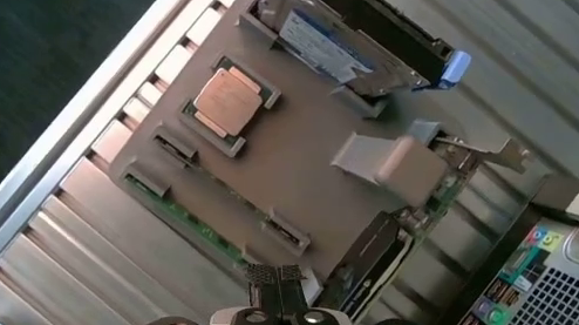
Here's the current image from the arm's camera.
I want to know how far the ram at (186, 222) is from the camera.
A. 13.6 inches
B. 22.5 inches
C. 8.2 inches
A. 13.6 inches
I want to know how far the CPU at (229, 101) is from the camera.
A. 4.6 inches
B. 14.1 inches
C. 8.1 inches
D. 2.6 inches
B. 14.1 inches
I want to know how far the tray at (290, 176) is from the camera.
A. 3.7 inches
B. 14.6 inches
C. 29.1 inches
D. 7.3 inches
B. 14.6 inches
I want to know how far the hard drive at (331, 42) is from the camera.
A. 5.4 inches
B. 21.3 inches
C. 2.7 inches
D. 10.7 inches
D. 10.7 inches
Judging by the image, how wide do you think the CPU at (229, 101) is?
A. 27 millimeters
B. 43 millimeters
B. 43 millimeters
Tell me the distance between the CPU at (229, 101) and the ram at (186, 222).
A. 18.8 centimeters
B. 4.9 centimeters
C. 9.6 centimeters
C. 9.6 centimeters
